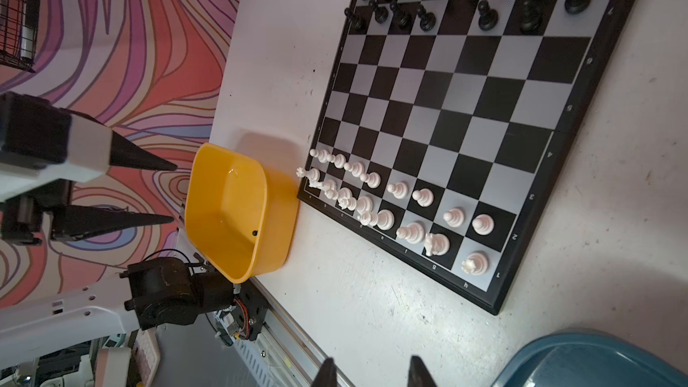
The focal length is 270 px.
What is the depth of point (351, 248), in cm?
34.0
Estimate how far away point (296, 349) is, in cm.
39.0
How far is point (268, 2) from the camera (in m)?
0.489
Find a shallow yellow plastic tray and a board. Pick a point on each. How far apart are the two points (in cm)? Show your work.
Shallow yellow plastic tray: pixel (241, 200), depth ≈ 50.2 cm
Board: pixel (457, 107), depth ≈ 25.2 cm
Difference across the image ≈ 32.3 cm
Depth difference = 50.2 − 25.2 = 25.0 cm
Distance = √(difference across the image² + depth difference²) = √(32.3² + 25.0²) = 40.8 cm
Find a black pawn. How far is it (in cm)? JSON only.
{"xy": [489, 16], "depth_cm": 23.5}
